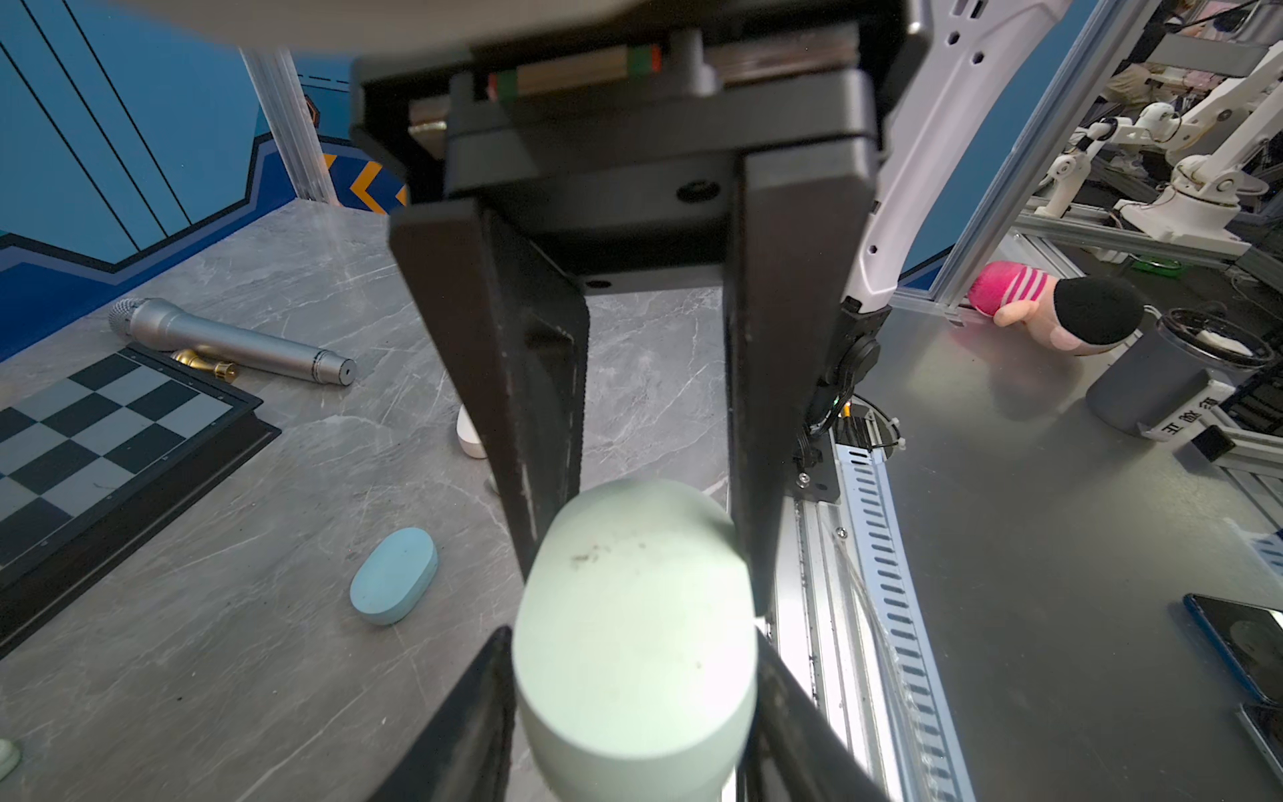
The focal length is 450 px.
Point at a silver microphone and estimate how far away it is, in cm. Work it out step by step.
Position in the image: (229, 343)
Endpoints: (110, 310), (350, 384)
Apparent span = √((350 − 110)² + (384 − 310)²) = 251 px
Actual span ≈ 23.6 cm
Distance from the camera = focal length × actual span / apparent span = 450 × 23.6 / 251 = 42.3 cm
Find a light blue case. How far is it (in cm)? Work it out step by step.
Position in the image: (393, 576)
Endpoints: (369, 556), (422, 596)
Apparent span = √((422 − 369)² + (596 − 556)²) = 66 px
Actual span ≈ 4.5 cm
Distance from the camera = focal length × actual span / apparent span = 450 × 4.5 / 66 = 30.7 cm
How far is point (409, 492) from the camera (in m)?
0.38
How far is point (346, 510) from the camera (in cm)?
35.9
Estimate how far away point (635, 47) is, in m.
0.07
